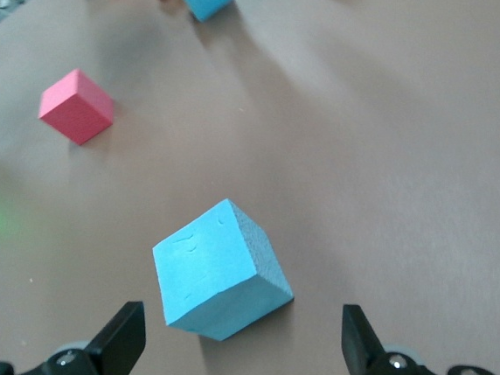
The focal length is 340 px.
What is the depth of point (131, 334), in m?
0.135
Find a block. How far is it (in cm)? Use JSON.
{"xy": [220, 276], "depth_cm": 19.6}
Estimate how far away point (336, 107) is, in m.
0.300
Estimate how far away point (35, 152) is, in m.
0.497
